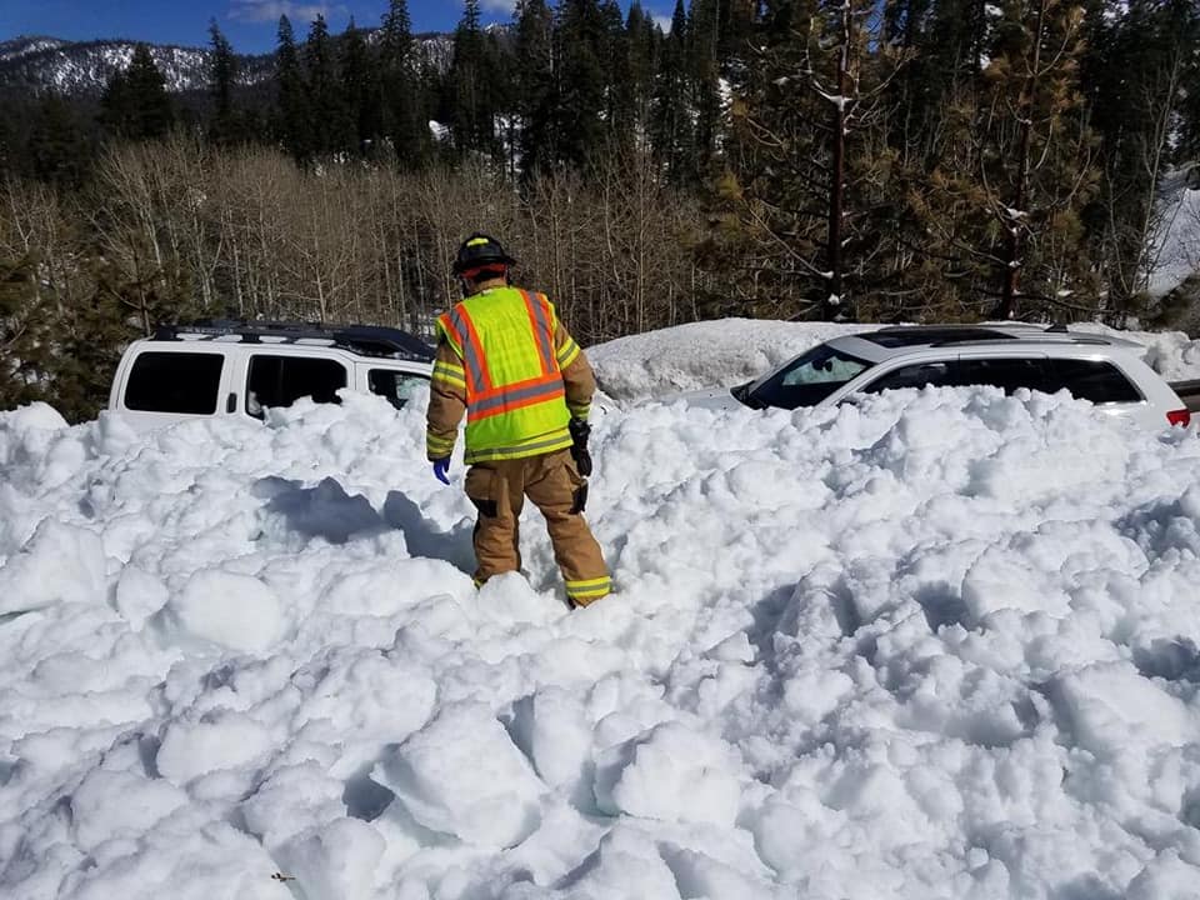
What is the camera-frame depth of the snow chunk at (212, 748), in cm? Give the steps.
Edge pixels: (156, 767), (268, 732)
Real span parallel to the image plane ≈ 36.4 cm
Span in pixels = sqrt((268 - 156)^2 + (767 - 732)^2) = 117 px
Focal length ≈ 830 px
Depth = focal length * real span / span in pixels = 830 * 36.4 / 117 = 258.2 cm
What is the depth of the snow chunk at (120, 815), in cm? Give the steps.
Edge pixels: (71, 828), (184, 793)
Real span parallel to the image plane ≈ 32.7 cm
Span in pixels = sqrt((184 - 71)^2 + (828 - 793)^2) = 118 px
Depth = focal length * real span / span in pixels = 830 * 32.7 / 118 = 230.0 cm
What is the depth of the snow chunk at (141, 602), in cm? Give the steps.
Edge pixels: (121, 571), (160, 610)
Real span parallel to the image plane ≈ 23.3 cm
Span in pixels = sqrt((160 - 121)^2 + (610 - 571)^2) = 55 px
Depth = focal length * real span / span in pixels = 830 * 23.3 / 55 = 351.6 cm
